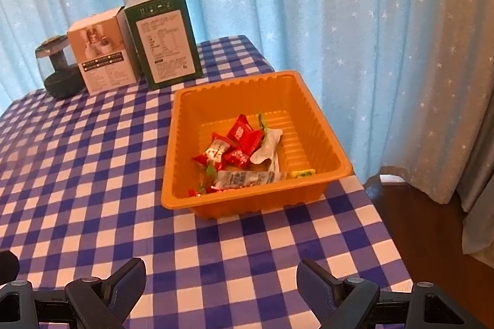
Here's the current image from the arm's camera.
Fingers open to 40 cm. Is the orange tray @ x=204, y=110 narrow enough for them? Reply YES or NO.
YES
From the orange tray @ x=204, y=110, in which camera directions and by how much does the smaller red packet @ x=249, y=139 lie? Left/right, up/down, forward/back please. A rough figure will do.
7 cm right, 6 cm down, 8 cm back
